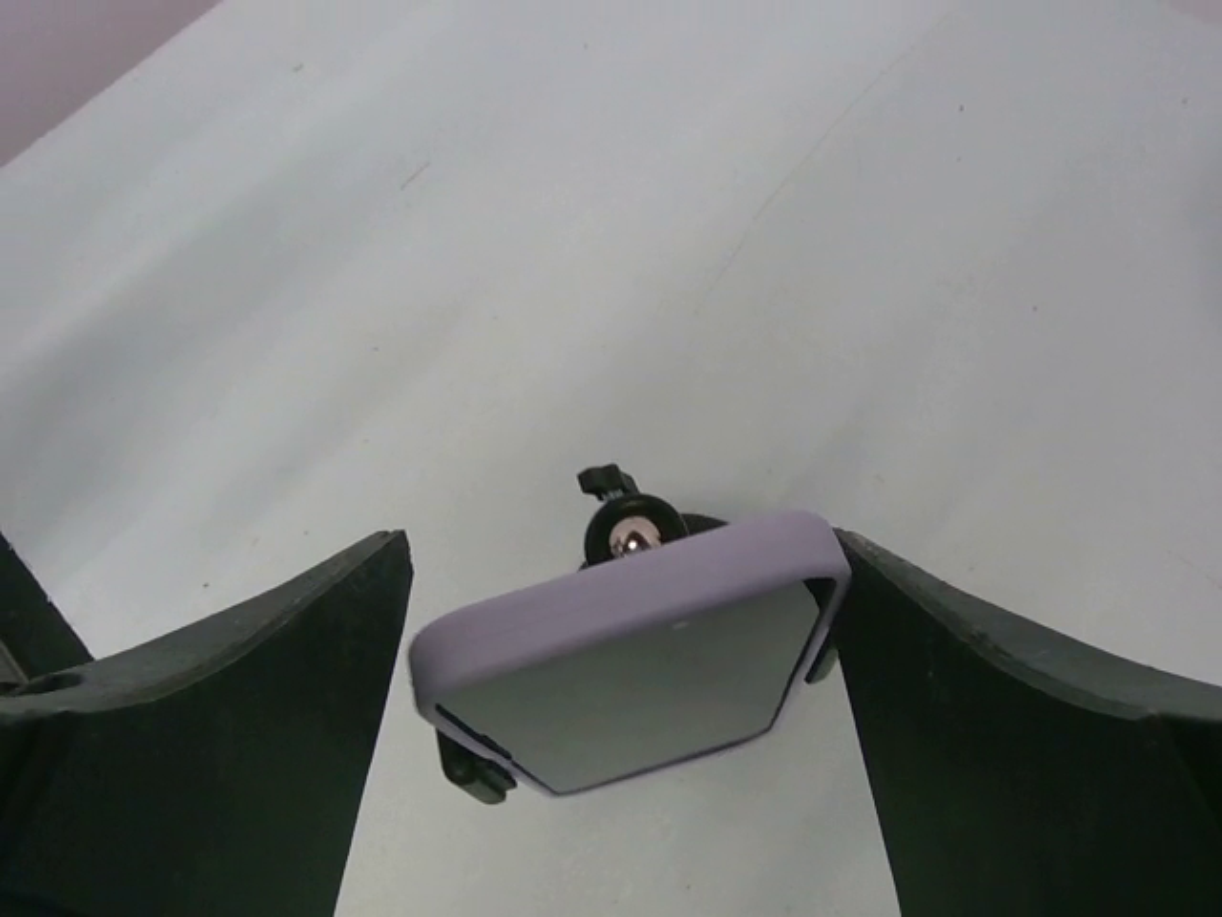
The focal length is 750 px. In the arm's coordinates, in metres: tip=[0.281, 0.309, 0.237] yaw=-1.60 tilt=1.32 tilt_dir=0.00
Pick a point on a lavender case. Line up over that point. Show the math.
Lavender case: pixel (631, 650)
Going straight down, the gripper lands at: (673, 691)
Offset right in the picture ≈ 0.004 m
Offset up in the picture ≈ -0.021 m (measured parallel to the ground, though from here the point appears above the landing spot)
Picture right, in the arm's axes = (cos(yaw), sin(yaw)) = (cos(-1.60), sin(-1.60)) = (-0.029, -1.000)
Picture up, in the arm's axes = (-sin(yaw), cos(yaw)) = (1.000, -0.029)
Move = offset right × picture right + offset up × picture up = 0.004 × (-0.029, -1.000) + (-0.021) × (1.000, -0.029) = (-0.021, -0.003) m
Target = tip + move = (0.281, 0.309) + (-0.021, -0.003) = (0.260, 0.306) m
Length of the move = √((-0.021)² + (-0.003)²) = 0.021 m
Lined up already (within 0.02 m)? 0.021 ≥ 0.02, so no
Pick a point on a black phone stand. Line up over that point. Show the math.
Black phone stand: pixel (632, 530)
Going straight down, the gripper lands at: (673, 691)
Offset right in the picture ≈ 0.000 m
Offset up in the picture ≈ 0.016 m
Picture right, in the arm's axes = (cos(yaw), sin(yaw)) = (cos(-1.60), sin(-1.60)) = (-0.029, -1.000)
Picture up, in the arm's axes = (-sin(yaw), cos(yaw)) = (1.000, -0.029)
Move = offset right × picture right + offset up × picture up = 0.000 × (-0.029, -1.000) + 0.016 × (1.000, -0.029) = (0.016, 0.000) m
Target = tip + move = (0.281, 0.309) + (0.016, 0.000) = (0.297, 0.309) m
Length of the move = √(0.016² + 0.000²) = 0.016 m
Lined up already (within 0.02 m)? 0.016 < 0.02, so yes
